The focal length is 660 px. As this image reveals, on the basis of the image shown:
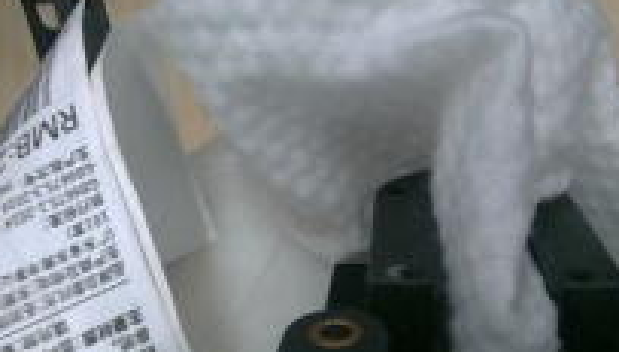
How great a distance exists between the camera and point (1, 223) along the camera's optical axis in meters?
0.128

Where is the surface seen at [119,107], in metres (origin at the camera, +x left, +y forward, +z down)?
(0.033, 0.123, -0.012)

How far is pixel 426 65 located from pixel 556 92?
0.018 m

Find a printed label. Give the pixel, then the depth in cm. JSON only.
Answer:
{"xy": [43, 301], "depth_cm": 12.3}

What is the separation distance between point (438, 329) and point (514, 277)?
0.036 feet

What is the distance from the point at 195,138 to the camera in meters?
0.342

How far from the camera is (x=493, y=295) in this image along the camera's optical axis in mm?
74

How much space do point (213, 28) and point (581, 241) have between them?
0.056 meters

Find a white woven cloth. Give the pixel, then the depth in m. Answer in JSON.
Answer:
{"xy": [426, 101], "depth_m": 0.085}

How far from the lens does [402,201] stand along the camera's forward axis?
92 mm

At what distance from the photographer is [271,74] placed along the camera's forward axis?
0.294ft

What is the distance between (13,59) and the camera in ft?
1.163

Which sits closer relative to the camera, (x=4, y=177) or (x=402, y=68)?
(x=402, y=68)

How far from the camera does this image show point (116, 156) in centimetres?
11.7

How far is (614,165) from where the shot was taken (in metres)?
0.092

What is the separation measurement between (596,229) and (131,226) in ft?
0.252

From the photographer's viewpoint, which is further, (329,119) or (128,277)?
(128,277)

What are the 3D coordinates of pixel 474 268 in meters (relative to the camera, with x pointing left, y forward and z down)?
(-0.020, 0.076, 0.011)
